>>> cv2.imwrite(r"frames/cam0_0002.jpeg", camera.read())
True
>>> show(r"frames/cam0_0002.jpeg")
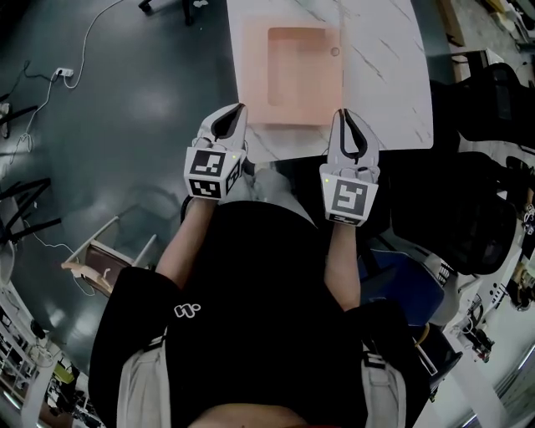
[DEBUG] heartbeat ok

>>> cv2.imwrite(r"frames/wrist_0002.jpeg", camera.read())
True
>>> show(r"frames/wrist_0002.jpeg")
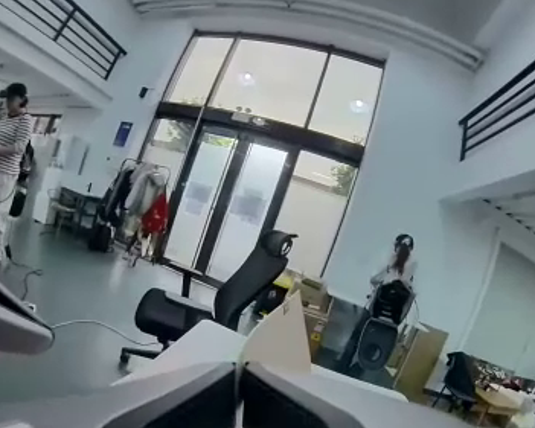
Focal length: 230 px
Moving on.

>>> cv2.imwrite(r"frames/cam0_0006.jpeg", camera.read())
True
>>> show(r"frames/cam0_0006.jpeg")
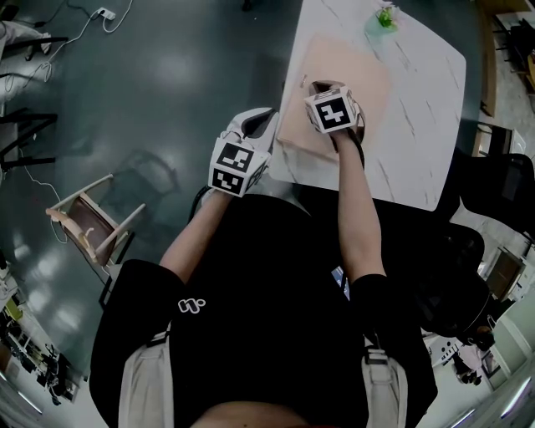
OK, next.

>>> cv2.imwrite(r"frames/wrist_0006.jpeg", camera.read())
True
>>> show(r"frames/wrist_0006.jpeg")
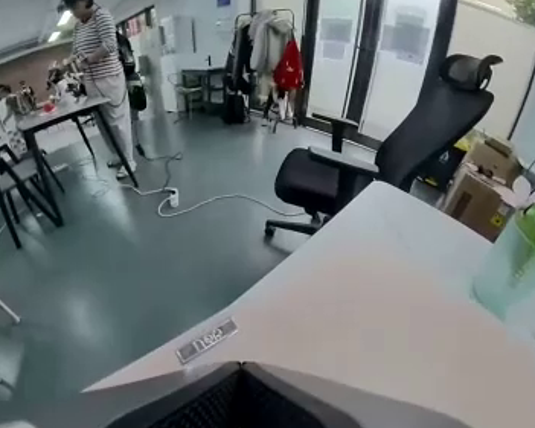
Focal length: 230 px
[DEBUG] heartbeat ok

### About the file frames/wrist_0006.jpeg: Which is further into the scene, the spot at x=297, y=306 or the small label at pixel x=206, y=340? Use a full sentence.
Of the spot at x=297, y=306 and the small label at pixel x=206, y=340, the more distant from the viewpoint is the spot at x=297, y=306.

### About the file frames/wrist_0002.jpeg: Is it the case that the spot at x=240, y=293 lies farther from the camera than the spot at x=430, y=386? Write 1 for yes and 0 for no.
0

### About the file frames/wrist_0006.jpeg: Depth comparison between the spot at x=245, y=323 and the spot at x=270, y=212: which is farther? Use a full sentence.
Looking at the spot at x=245, y=323 and the spot at x=270, y=212, the one further back is the spot at x=270, y=212.

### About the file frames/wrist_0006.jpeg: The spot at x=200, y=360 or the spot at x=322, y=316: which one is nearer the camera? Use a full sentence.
Out of the spot at x=200, y=360 and the spot at x=322, y=316, closest to the camera is the spot at x=200, y=360.

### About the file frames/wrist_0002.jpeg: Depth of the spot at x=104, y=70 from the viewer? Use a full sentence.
The depth of the spot at x=104, y=70 is 3.38 m.

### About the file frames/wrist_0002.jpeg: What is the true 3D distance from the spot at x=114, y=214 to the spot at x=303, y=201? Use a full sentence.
The 3D distance between the spot at x=114, y=214 and the spot at x=303, y=201 comes to 2.89 m.

